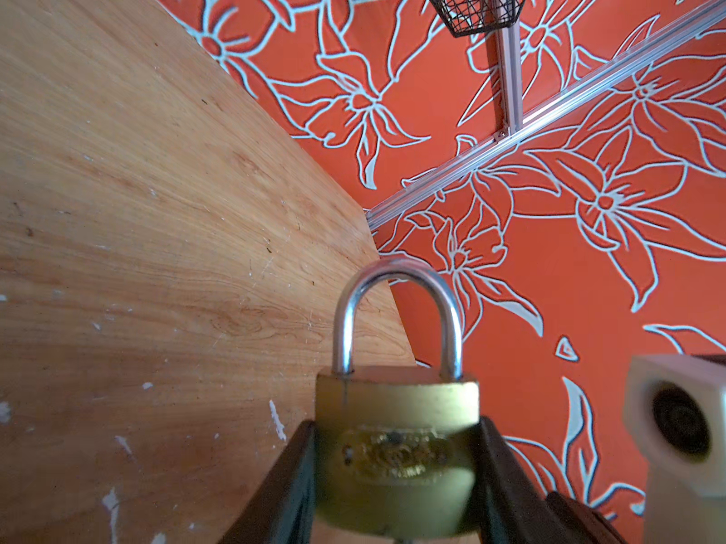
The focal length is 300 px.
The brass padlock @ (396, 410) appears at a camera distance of 8.2 centimeters.
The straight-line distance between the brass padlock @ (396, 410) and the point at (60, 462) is 14.1 centimeters.
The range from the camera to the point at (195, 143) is 29.4 centimeters.
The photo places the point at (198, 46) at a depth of 37.9 centimeters.
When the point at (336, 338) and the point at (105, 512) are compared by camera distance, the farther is the point at (105, 512).
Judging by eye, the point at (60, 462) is 13.4 centimeters from the camera.
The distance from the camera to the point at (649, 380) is 10.2 centimeters.
